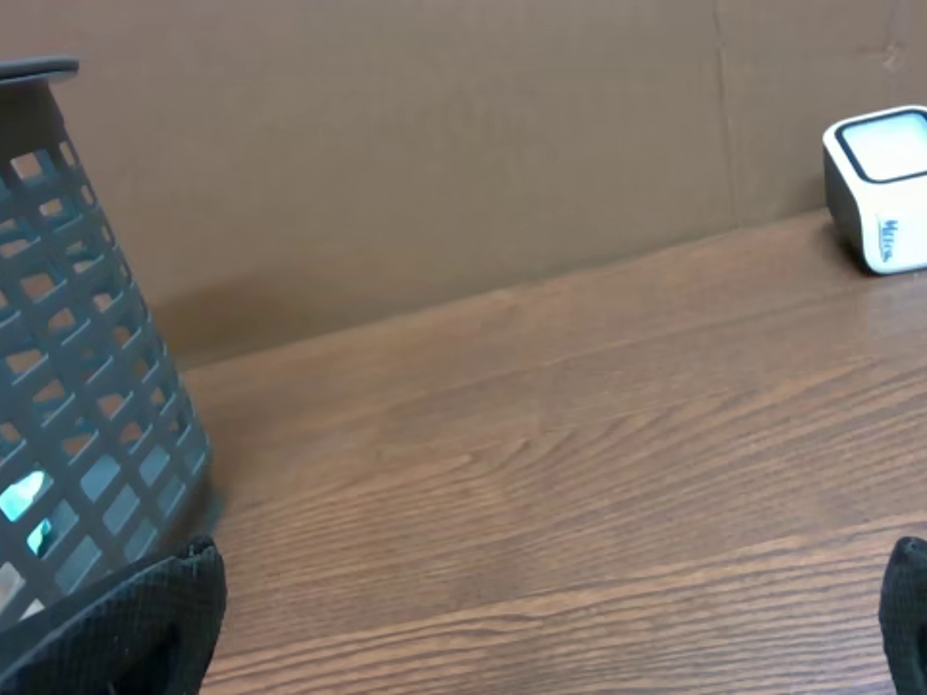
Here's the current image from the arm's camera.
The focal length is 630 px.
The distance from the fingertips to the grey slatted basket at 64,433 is 29.6 cm.
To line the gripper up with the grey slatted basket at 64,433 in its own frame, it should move 22.4 cm to the left and 9.1 cm down.
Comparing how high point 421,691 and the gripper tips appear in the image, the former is lower.
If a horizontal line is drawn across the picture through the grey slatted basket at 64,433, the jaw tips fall below it.
